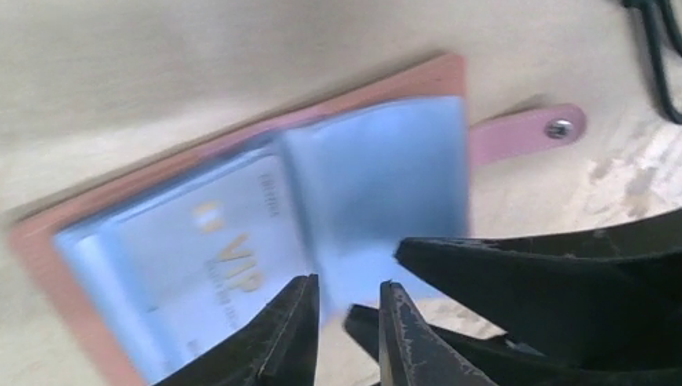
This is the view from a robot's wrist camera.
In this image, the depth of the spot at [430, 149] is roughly 0.219 m.
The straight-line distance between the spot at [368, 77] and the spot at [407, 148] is 0.030 m.
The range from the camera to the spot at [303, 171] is 0.202 m.
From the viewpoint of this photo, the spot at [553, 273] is 0.174 m away.
